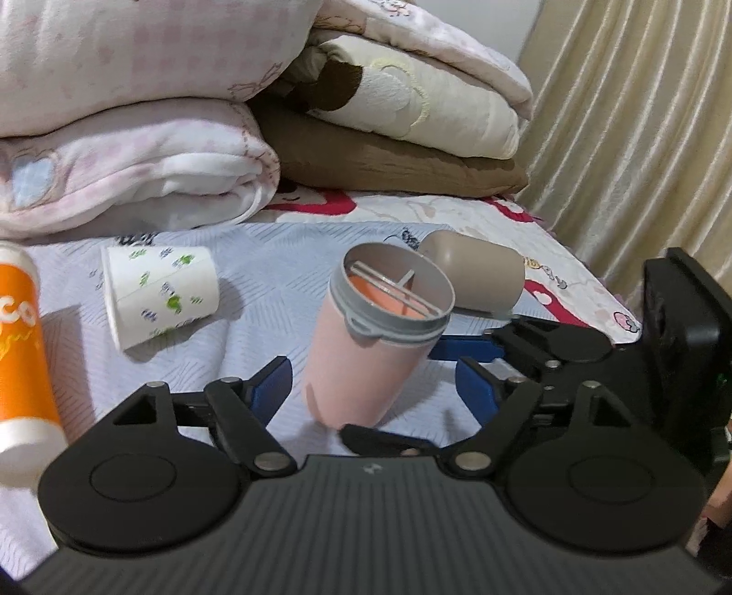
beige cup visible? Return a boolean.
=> true
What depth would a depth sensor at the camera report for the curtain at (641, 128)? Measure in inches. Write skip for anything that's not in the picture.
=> 27.9
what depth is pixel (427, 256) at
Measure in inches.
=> 13.0
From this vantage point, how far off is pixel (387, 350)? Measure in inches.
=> 5.8
